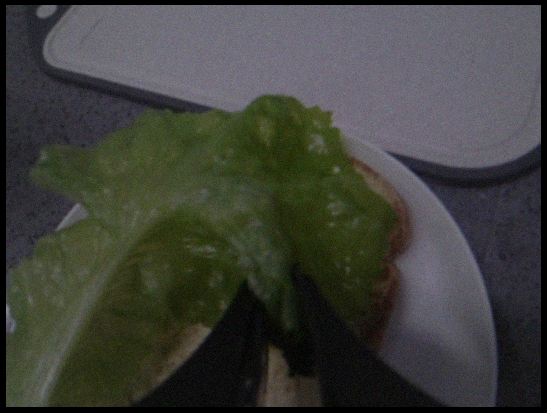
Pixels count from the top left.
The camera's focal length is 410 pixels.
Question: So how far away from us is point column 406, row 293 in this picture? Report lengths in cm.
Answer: 15.5 centimetres.

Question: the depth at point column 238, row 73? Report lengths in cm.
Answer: 23.4 centimetres.

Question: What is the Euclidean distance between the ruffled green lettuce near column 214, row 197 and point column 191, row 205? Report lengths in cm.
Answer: 0.7 centimetres.

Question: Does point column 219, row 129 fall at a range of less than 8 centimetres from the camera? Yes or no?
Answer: No.

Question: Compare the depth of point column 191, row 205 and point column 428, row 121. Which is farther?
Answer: Point column 428, row 121.

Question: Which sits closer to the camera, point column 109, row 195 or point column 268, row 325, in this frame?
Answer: Point column 268, row 325.

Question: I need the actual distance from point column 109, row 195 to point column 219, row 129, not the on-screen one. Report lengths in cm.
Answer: 4.4 centimetres.

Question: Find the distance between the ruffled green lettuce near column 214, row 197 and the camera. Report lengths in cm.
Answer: 12.2 centimetres.

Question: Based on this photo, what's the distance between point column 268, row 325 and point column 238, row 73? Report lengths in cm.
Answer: 16.7 centimetres.

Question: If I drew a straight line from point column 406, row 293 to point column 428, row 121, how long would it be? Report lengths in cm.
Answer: 8.6 centimetres.

